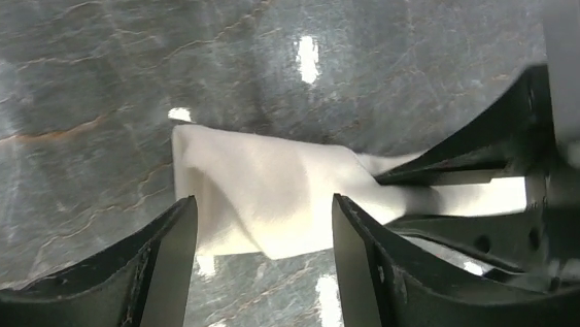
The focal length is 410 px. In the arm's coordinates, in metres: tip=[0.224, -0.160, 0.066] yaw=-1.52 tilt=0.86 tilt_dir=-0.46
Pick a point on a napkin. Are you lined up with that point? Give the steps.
Napkin: at (253, 191)
Spot straight below the gripper: (233, 191)
Gap right in the image ≈ 0.010 m
Gap up in the image ≈ -0.002 m
Image right, in the arm's axes = (cos(yaw), sin(yaw)) = (cos(-1.52), sin(-1.52)) = (0.051, -0.999)
Image up, in the arm's axes = (-sin(yaw), cos(yaw)) = (0.999, 0.051)
Move = gap right × image right + gap up × image up = 0.010 × (0.051, -0.999) + (-0.002) × (0.999, 0.051) = (-0.001, -0.010) m
Goal = tip + move = (0.224, -0.160) + (-0.001, -0.010) = (0.223, -0.170) m
Distance to move = √((-0.001)² + (-0.010)²) = 0.010 m
Lined up (within 0.02 m)? 0.010 < 0.02, so yes
